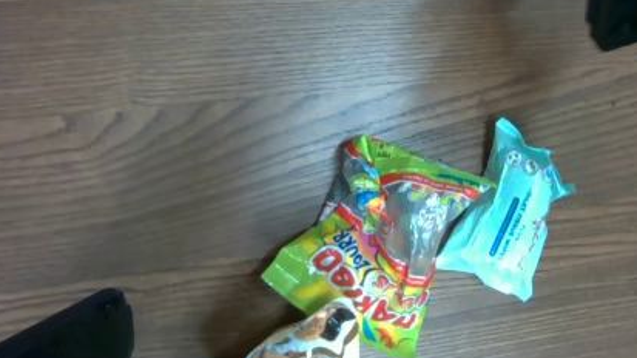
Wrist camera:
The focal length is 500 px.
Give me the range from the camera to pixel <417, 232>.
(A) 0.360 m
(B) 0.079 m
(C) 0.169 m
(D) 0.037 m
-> (A)
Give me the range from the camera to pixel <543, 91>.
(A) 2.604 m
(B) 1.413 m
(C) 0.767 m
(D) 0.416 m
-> (D)
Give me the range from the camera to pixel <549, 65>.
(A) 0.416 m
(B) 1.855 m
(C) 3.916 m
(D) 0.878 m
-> (A)
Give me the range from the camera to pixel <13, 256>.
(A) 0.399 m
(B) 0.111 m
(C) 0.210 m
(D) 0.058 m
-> (A)
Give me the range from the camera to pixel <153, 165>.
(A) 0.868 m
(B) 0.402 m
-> (B)
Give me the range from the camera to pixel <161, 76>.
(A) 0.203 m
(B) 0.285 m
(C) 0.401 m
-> (C)
